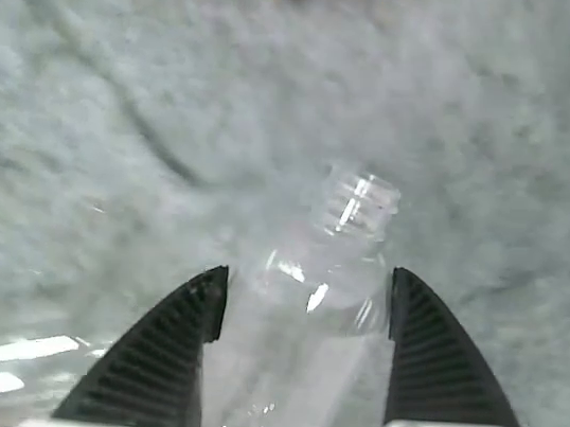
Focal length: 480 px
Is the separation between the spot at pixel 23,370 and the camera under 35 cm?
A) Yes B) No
A

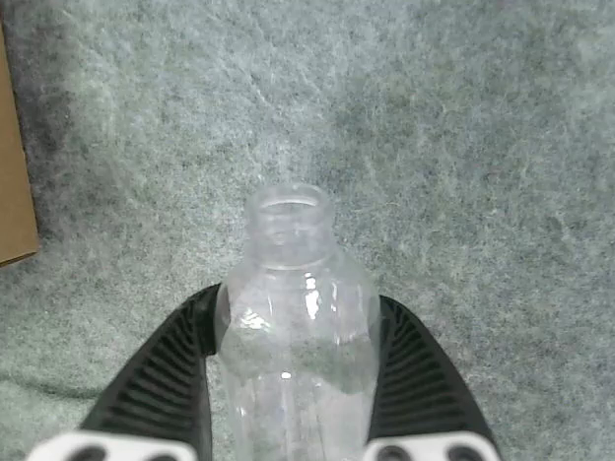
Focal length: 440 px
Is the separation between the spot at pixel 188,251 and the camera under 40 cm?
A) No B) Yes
B

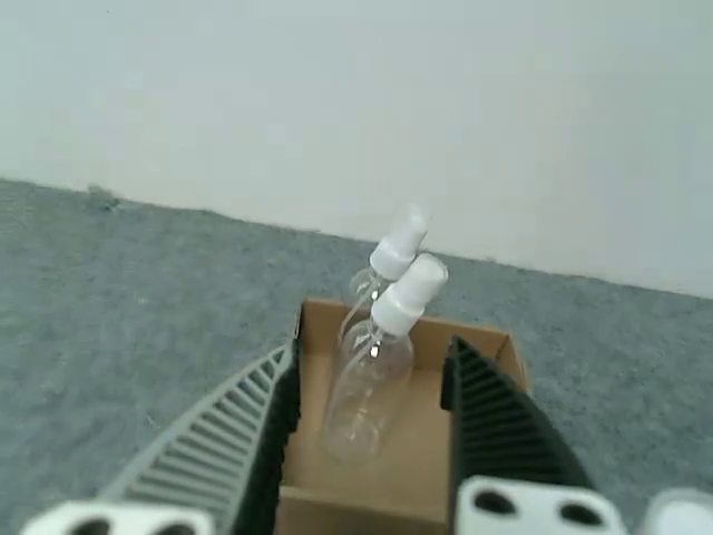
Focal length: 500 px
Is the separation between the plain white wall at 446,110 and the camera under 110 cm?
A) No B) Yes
B

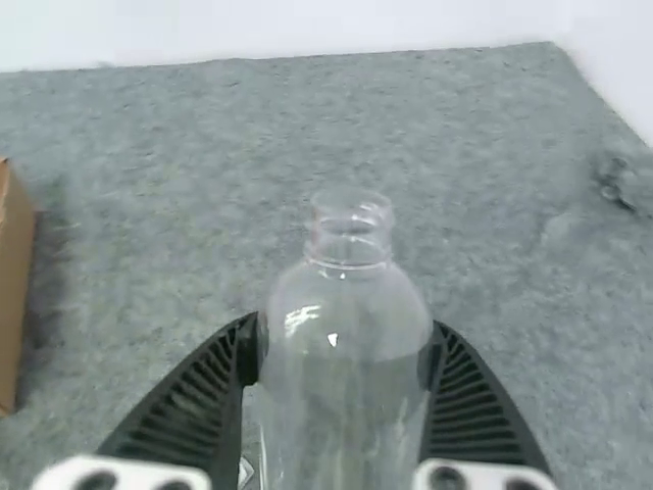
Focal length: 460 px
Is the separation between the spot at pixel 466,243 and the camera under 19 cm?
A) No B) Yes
A

